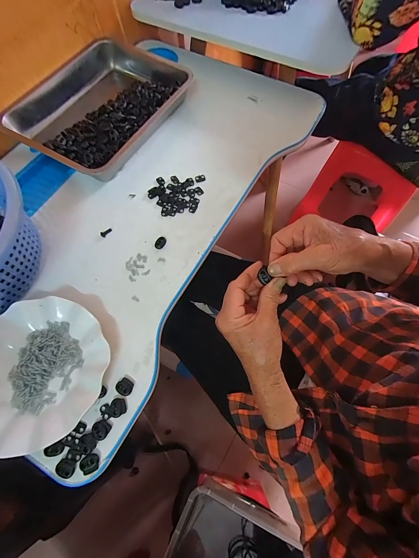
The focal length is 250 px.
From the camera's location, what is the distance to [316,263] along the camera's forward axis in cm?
26.3

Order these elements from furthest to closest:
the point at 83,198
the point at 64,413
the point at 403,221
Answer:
the point at 403,221
the point at 83,198
the point at 64,413

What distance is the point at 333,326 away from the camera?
0.38 meters

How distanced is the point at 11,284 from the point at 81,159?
23.1 centimetres

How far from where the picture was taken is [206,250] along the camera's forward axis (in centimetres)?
39.4

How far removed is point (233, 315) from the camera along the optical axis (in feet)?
0.89

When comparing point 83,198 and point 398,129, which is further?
point 398,129

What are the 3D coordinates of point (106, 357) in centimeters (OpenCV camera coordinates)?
(-12.8, 10.0, 31.3)

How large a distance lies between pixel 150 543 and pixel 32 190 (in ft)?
3.48

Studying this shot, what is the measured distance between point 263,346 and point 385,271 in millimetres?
182

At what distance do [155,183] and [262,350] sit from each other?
34.6 cm

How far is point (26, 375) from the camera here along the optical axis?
1.053 feet

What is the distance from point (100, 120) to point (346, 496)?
0.67 m

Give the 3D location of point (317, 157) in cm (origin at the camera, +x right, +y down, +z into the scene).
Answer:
(52.4, -58.4, 118.2)

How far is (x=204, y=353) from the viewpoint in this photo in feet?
1.69

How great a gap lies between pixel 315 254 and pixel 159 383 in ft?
2.81

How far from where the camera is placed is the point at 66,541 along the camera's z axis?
2.470 feet

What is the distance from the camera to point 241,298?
0.28 metres

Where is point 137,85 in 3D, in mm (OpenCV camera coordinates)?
(-143, -387, 514)

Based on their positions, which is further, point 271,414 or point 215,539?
point 215,539

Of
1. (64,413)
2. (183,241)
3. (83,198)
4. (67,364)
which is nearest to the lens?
(64,413)

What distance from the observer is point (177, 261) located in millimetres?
390

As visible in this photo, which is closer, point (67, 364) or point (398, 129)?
point (67, 364)
